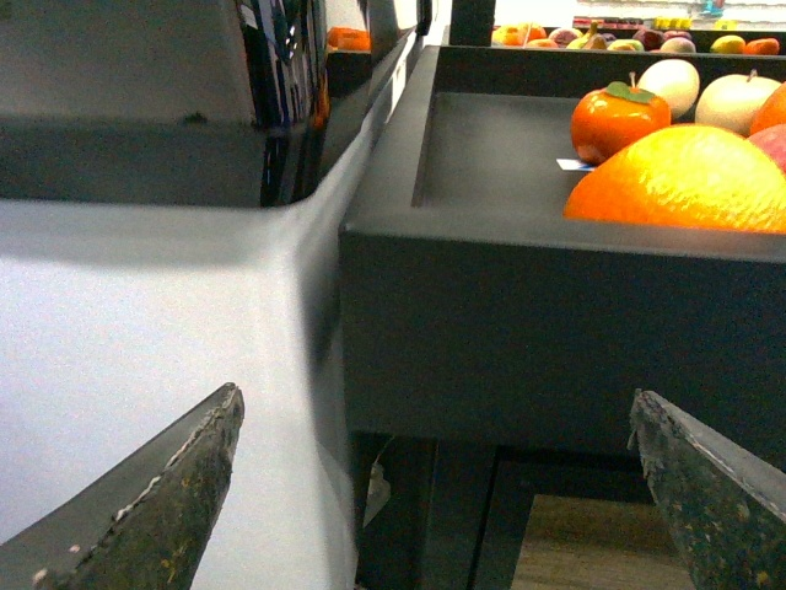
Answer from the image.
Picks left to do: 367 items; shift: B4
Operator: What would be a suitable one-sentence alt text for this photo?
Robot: A robot gripper's view of a black bin holding round fruit, with more fruit displayed in the background.
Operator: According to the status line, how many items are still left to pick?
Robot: There are 367 items left to pick.
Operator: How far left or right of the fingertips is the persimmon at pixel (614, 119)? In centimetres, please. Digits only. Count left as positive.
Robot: -16.2
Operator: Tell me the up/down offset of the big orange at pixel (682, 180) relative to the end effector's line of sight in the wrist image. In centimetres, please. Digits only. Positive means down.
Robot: -1.6
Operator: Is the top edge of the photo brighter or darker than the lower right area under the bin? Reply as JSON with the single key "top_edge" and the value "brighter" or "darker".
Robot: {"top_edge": "brighter"}
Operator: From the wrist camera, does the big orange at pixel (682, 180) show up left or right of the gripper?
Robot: right
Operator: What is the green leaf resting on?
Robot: On top of a shiny orange fruit
